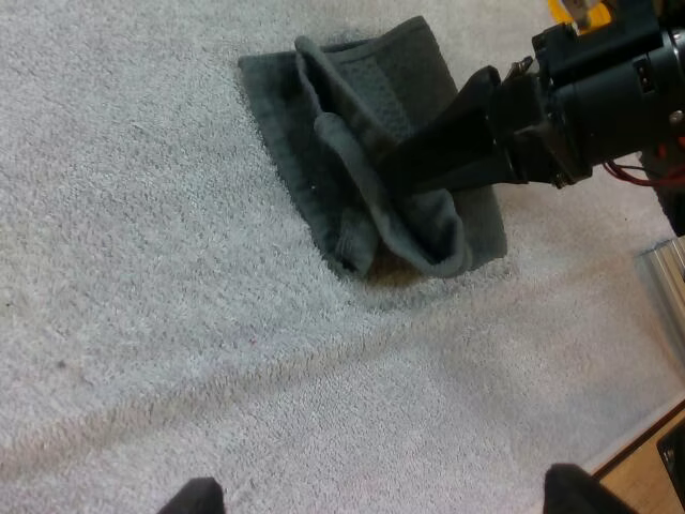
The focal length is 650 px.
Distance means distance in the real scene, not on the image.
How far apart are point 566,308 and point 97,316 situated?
0.36 metres

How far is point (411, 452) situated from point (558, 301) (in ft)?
0.66

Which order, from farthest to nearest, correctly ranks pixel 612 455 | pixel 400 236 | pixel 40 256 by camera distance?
pixel 612 455 > pixel 400 236 > pixel 40 256

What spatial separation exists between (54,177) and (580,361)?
0.39 meters

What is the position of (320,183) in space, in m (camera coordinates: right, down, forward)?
(-0.022, -0.051, 0.393)

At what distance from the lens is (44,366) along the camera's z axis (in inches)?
10.96

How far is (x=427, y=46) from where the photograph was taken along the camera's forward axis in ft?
1.43

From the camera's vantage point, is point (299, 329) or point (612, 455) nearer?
point (299, 329)

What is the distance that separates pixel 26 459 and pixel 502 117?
0.24 meters

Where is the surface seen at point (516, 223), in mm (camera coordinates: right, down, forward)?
(125, -36, 511)

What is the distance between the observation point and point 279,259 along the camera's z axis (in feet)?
1.20

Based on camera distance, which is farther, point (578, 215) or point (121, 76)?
point (578, 215)

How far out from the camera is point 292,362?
13.85 inches

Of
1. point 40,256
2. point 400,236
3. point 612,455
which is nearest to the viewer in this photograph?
point 40,256

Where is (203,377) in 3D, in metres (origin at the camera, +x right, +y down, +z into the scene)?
(-0.075, 0.053, 0.319)

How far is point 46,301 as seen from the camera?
0.29 metres

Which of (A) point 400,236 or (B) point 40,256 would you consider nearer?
(B) point 40,256

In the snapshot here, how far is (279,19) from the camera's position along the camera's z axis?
0.42 metres

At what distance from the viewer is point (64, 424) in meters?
0.28

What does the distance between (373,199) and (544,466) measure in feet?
0.73

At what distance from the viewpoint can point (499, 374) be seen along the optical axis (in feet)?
1.47

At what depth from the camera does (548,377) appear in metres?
0.48

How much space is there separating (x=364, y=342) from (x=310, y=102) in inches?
5.81
